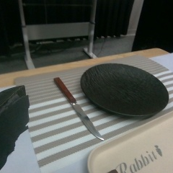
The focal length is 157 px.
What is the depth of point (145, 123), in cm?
29.3
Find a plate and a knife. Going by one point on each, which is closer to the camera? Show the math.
Plate: pixel (124, 88), depth ≈ 39.0 cm
Knife: pixel (77, 108), depth ≈ 32.4 cm
Comparison: 32.4 < 39.0
Closer: knife
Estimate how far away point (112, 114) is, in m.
0.323
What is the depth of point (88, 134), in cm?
27.9
